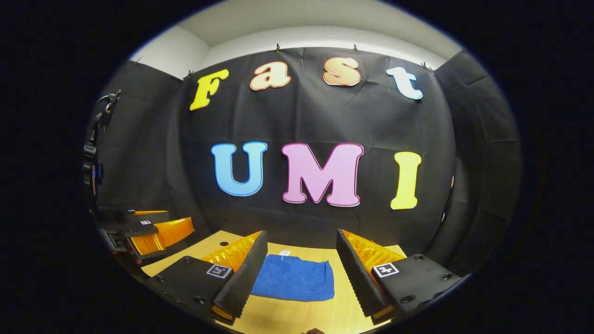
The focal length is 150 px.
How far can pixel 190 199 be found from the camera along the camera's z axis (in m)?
0.75

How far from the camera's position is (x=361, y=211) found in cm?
64.0

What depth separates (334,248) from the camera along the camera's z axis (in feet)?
2.30

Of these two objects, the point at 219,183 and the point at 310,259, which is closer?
the point at 310,259

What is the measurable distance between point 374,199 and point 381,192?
0.05m

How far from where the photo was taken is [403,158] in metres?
0.59

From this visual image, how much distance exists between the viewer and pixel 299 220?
0.70m

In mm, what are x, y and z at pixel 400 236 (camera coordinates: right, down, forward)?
(575, 422, 613)

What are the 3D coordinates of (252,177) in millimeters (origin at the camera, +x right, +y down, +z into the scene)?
(-229, 37, 716)

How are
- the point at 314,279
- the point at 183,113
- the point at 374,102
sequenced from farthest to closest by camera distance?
the point at 183,113 > the point at 374,102 > the point at 314,279

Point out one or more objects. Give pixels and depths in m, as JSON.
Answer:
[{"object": "blue garment", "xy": [294, 278], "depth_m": 0.439}]

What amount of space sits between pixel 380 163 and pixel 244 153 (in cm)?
66.8

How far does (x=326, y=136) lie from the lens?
0.65 meters

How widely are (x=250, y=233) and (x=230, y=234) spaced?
154mm

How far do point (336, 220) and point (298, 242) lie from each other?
10.36 inches

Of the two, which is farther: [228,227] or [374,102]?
[228,227]

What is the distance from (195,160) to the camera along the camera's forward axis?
2.468 feet

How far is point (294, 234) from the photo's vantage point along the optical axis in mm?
723
